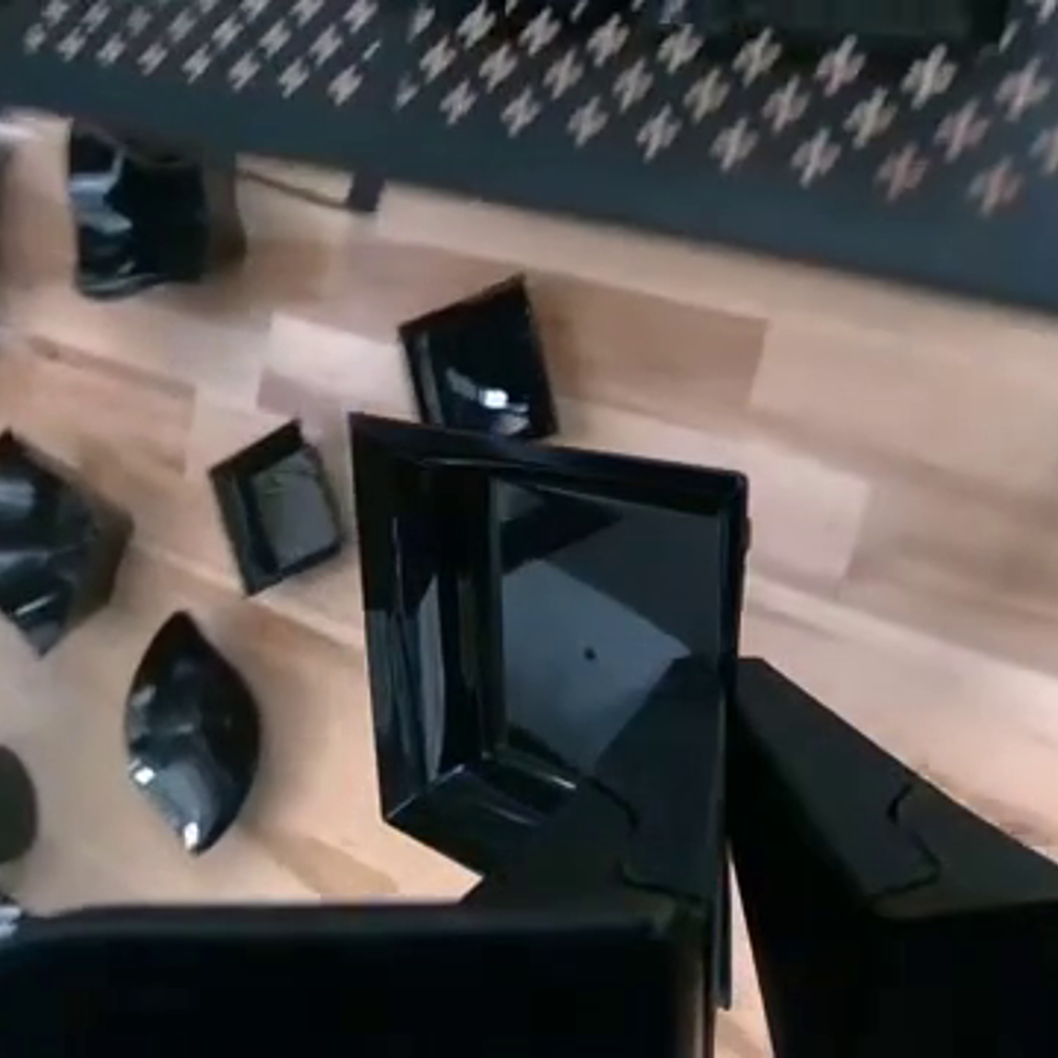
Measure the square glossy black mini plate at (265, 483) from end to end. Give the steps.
Real span ≈ 5.9 cm
Edges: (256, 445), (297, 570)
Span in pixels = √((297 − 256)² + (570 − 445)²) = 132 px
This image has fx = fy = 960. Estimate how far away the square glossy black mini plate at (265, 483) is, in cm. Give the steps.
Distance = focal length × real span / span in pixels = 960 × 5.9 / 132 = 42.9 cm
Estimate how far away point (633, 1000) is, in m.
0.036
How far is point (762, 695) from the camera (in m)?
0.093
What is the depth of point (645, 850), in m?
0.063
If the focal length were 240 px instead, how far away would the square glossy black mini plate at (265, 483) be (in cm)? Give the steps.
Distance = focal length × real span / span in pixels = 240 × 5.9 / 132 = 10.7 cm
